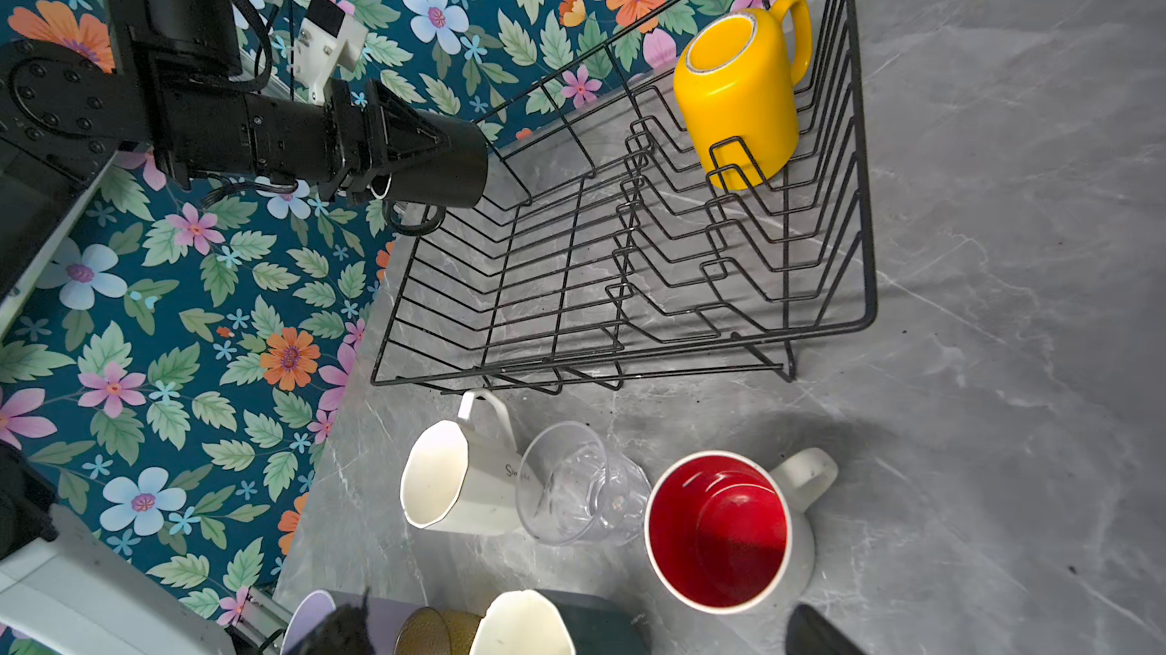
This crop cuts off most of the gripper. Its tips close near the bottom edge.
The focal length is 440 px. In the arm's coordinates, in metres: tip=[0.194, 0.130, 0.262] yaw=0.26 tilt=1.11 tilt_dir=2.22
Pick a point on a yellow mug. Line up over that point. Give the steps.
Yellow mug: pixel (738, 77)
Spot straight below the gripper: (810, 633)
Error right in the image: about 0.060 m (measured parallel to the ground, though from here the point appears left of the landing spot)
Error up in the image: about 0.317 m
Image right, in the arm's axes = (cos(yaw), sin(yaw)) = (cos(0.26), sin(0.26)) = (0.966, 0.257)
Image up, in the arm's axes = (-sin(yaw), cos(yaw)) = (-0.257, 0.966)
Move = error right * image right + error up * image up = 0.060 * (0.966, 0.257) + 0.317 * (-0.257, 0.966) = (-0.024, 0.322) m
Goal = tip + move = (0.194, 0.130) + (-0.024, 0.322) = (0.170, 0.452) m
Distance to move = sqrt((-0.024)^2 + 0.322^2) = 0.323 m
Lined up before moving (within 0.02 m)? 0.323 >= 0.02, so no
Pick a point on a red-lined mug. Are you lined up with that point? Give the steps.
Red-lined mug: pixel (729, 538)
Spot straight below the gripper: (810, 633)
Error right in the image: about -0.037 m
Error up in the image: about 0.056 m
Image right, in the arm's axes = (cos(yaw), sin(yaw)) = (cos(0.26), sin(0.26)) = (0.966, 0.257)
Image up, in the arm's axes = (-sin(yaw), cos(yaw)) = (-0.257, 0.966)
Move = error right * image right + error up * image up = -0.037 * (0.966, 0.257) + 0.056 * (-0.257, 0.966) = (-0.050, 0.045) m
Goal = tip + move = (0.194, 0.130) + (-0.050, 0.045) = (0.144, 0.175) m
Distance to move = sqrt((-0.050)^2 + 0.045^2) = 0.067 m
Lined up (within 0.02 m)? 0.067 >= 0.02, so no
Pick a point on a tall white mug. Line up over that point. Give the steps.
Tall white mug: pixel (443, 473)
Spot straight below the gripper: (810, 633)
Error right in the image: about -0.263 m
Error up in the image: about 0.124 m
Image right, in the arm's axes = (cos(yaw), sin(yaw)) = (cos(0.26), sin(0.26)) = (0.966, 0.257)
Image up, in the arm's axes = (-sin(yaw), cos(yaw)) = (-0.257, 0.966)
Move = error right * image right + error up * image up = -0.263 * (0.966, 0.257) + 0.124 * (-0.257, 0.966) = (-0.286, 0.052) m
Goal = tip + move = (0.194, 0.130) + (-0.286, 0.052) = (-0.092, 0.182) m
Distance to move = sqrt((-0.286)^2 + 0.052^2) = 0.291 m
Lined up before moving (within 0.02 m)? 0.291 >= 0.02, so no
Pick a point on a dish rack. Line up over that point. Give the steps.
Dish rack: pixel (612, 272)
Spot straight below the gripper: (810, 633)
Error right in the image: about -0.111 m
Error up in the image: about 0.325 m
Image right, in the arm's axes = (cos(yaw), sin(yaw)) = (cos(0.26), sin(0.26)) = (0.966, 0.257)
Image up, in the arm's axes = (-sin(yaw), cos(yaw)) = (-0.257, 0.966)
Move = error right * image right + error up * image up = -0.111 * (0.966, 0.257) + 0.325 * (-0.257, 0.966) = (-0.191, 0.285) m
Goal = tip + move = (0.194, 0.130) + (-0.191, 0.285) = (0.003, 0.415) m
Distance to move = sqrt((-0.191)^2 + 0.285^2) = 0.343 m
Lined up before moving (within 0.02 m)? 0.343 >= 0.02, so no
